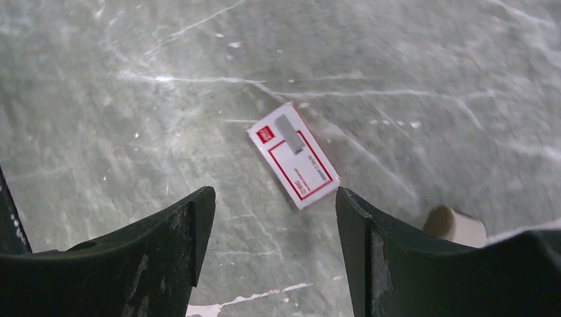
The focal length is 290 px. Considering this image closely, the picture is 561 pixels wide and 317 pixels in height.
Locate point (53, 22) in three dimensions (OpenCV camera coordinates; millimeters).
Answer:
(-176, -102, 215)

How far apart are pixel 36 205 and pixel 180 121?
0.464 feet

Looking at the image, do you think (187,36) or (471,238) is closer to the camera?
(471,238)

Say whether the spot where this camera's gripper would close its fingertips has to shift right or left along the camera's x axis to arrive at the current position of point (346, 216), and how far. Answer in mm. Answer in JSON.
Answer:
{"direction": "right", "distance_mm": 31}

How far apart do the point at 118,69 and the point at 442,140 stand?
24.9 cm

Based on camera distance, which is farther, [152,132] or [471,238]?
[152,132]

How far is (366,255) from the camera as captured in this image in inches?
3.68

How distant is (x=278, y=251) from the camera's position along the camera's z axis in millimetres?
225

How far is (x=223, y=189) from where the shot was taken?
8.74 inches

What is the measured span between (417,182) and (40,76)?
0.983 feet

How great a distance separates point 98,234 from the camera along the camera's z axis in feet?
0.76

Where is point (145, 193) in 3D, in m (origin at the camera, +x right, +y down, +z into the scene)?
(-0.111, 0.029, 0.226)

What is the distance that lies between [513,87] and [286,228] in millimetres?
194

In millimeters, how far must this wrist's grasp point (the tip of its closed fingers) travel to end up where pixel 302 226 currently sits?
83

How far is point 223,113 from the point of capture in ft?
0.71

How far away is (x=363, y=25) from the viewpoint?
204 millimetres

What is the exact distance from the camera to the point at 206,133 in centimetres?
21.8

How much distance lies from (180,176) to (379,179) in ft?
0.50

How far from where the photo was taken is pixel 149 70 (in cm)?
21.5

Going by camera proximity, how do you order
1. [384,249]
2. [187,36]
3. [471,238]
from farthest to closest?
[187,36]
[471,238]
[384,249]

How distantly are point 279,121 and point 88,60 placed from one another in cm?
15.5

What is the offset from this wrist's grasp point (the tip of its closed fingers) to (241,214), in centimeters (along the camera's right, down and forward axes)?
(-2.9, 2.6, 7.4)

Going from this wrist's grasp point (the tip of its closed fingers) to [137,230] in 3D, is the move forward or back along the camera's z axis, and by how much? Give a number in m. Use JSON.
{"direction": "back", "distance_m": 0.059}

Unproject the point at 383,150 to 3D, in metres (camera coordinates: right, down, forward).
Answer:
(0.072, -0.005, 0.213)

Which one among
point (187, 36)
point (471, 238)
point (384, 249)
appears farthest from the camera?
point (187, 36)

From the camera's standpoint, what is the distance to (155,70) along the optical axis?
21.5 centimetres

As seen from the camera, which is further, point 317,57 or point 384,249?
point 317,57
